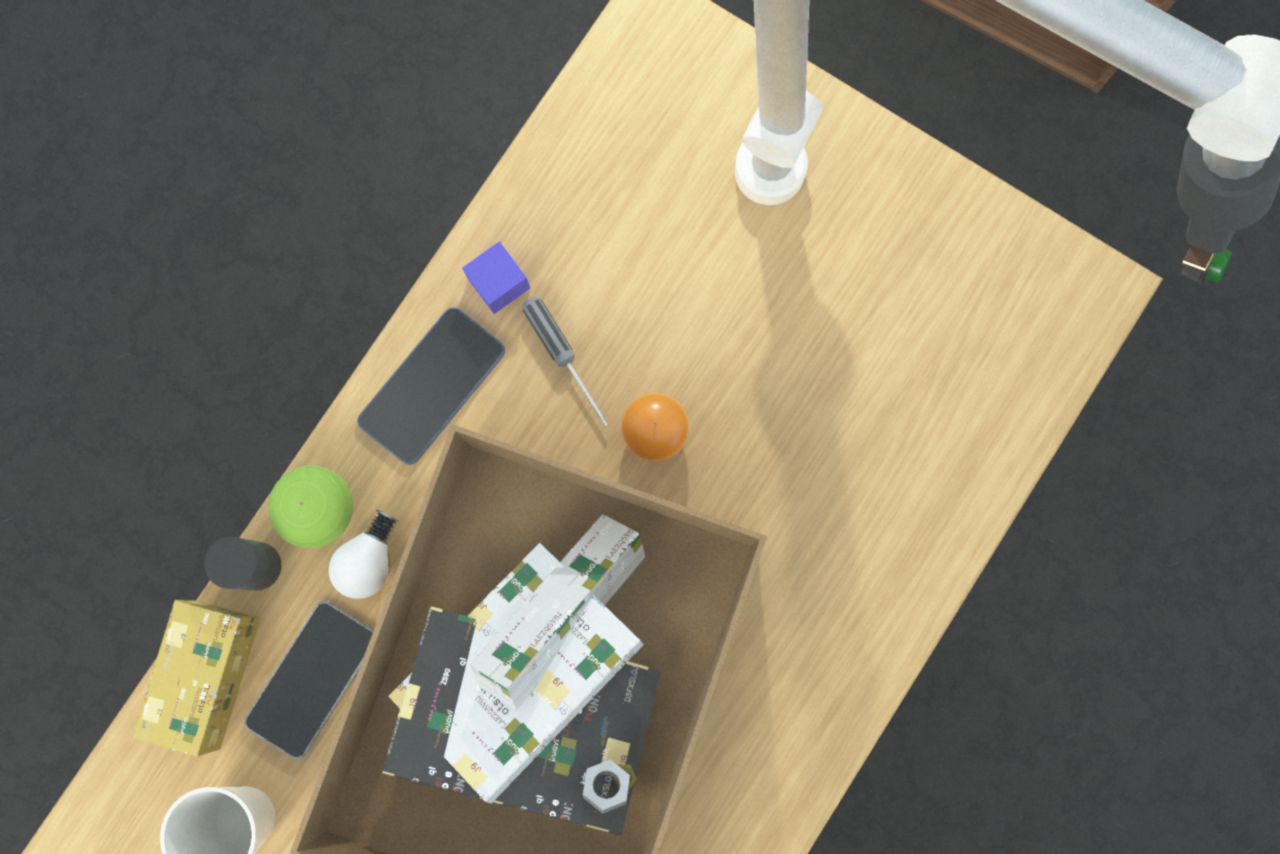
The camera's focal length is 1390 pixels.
How far is the box seen at (196, 677) from where the picture was taken, in cm? Number only.

128

Estimate the distance between the camera and the point at (807, 311). (Unit: cm) Number only.

139

Identify the one closer to the camera: the point at (629, 573) or the point at (353, 364).

point at (629, 573)

Depth to the block seen at (496, 277), please. (Unit: cm) Number only.

135

Can you tell how far the cup seen at (218, 822) is from the camera, in cm? Number only.

132

If you measured straight from the block seen at (496, 277) to the point at (353, 364) with a ruler, what would you get, in cm? Number only.

74

how far away is the point at (529, 555) from the camera in this shot
(Unit: cm) Number only.

129

